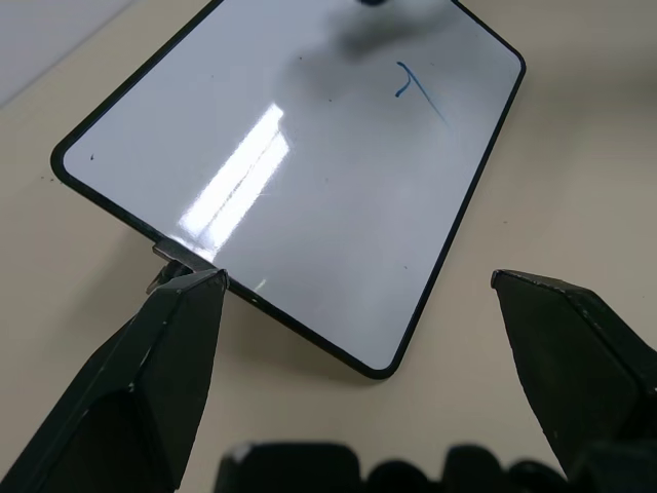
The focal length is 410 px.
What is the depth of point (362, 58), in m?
0.25
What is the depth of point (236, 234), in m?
0.20
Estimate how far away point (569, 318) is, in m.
0.07
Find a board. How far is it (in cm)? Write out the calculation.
Location: (304, 141)
Endpoints: (175, 37), (459, 219)
Apparent span = sqrt((459 - 175)^2 + (219 - 37)^2) = 337 px
Real span ≈ 18.8 cm
Depth = focal length * real span / apparent span = 410 * 18.8 / 337 = 22.9 cm
